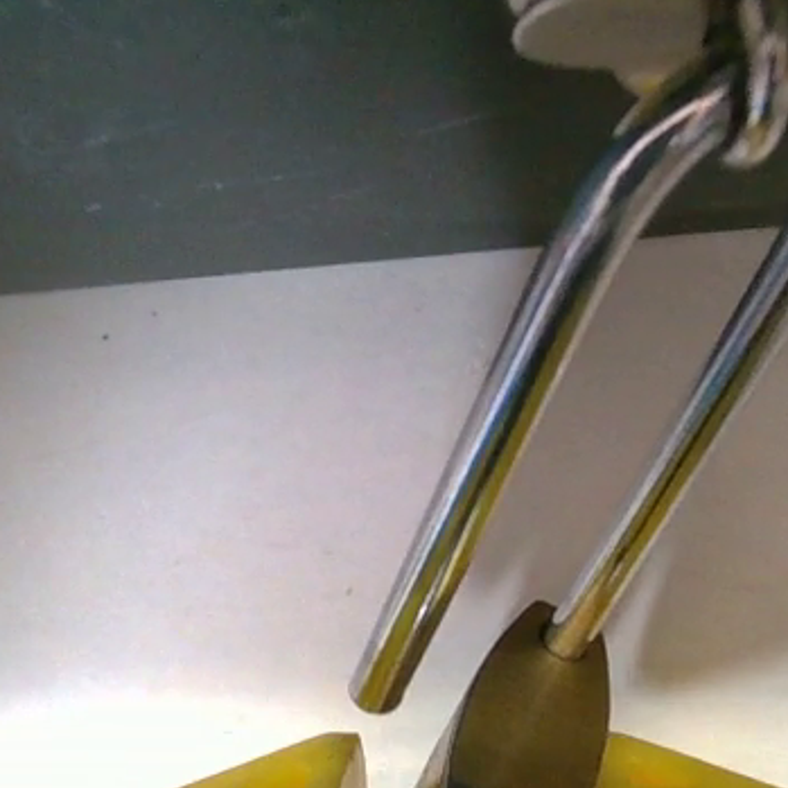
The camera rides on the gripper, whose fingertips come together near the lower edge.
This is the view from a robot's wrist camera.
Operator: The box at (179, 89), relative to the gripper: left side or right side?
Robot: Looks like left.
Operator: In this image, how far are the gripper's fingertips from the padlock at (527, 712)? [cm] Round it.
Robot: Close to 2 cm.
